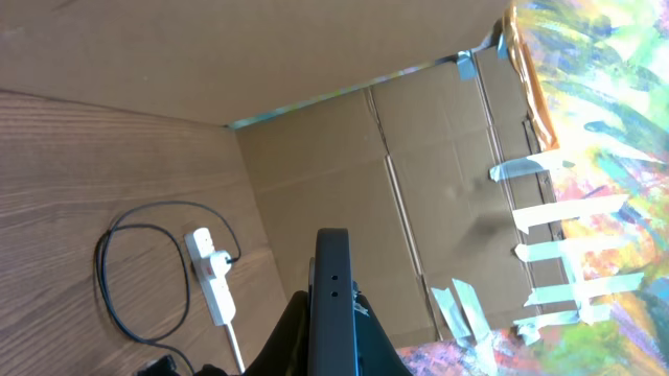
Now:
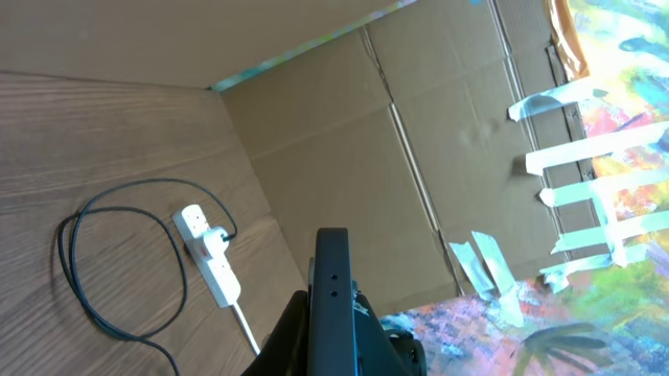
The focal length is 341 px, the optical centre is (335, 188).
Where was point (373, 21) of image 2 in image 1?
[377, 84]
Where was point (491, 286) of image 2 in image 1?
[468, 333]
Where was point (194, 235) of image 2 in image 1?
[202, 255]
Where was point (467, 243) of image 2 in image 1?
[448, 290]
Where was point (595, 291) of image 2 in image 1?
[564, 347]
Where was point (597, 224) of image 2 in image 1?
[566, 281]
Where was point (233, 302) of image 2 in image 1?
[227, 322]
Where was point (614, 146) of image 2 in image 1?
[580, 212]
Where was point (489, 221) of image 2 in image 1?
[469, 271]
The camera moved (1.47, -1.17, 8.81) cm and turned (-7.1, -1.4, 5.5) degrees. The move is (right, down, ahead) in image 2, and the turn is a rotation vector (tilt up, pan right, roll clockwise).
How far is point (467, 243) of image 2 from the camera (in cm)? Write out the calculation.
Same point in image 1: (448, 290)
Lens distortion: small
With the camera's turn undone = (448, 290) rotated by (7.1, 1.4, -5.5) degrees = (461, 235)
Parallax in y = 235 − 243 = -8 px, too small to triangulate
Depth ≈ 96.0 cm
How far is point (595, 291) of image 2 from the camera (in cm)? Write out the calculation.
Same point in image 1: (564, 347)
Lens distortion: small
With the camera's turn undone = (564, 347) rotated by (7.1, 1.4, -5.5) degrees = (578, 278)
Parallax in x = 578 − 595 = -17 px
Pixels from centre = 578 − 335 = 243 px
Depth = (focal length × move right − pixels from centre × move ahead) / parallax = (341 × 1.47 − 243 × 8.81) / (-17) = (501.27 − 2140.83) / (-17) = -1639.56 / (-17) = 96.4 cm
